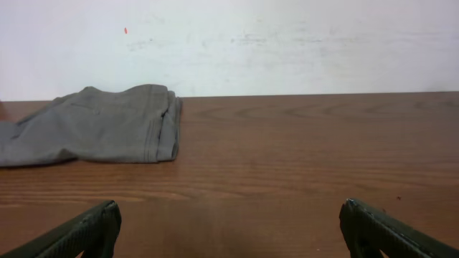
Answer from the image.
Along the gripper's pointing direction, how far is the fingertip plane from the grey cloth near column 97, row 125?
30.7 centimeters or so.
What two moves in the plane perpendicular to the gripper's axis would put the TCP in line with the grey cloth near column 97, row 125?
Go 24.1 centimeters to the left and 10.6 centimeters down.
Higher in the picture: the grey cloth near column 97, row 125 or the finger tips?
The grey cloth near column 97, row 125 is higher in the picture.
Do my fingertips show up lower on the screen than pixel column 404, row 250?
No.
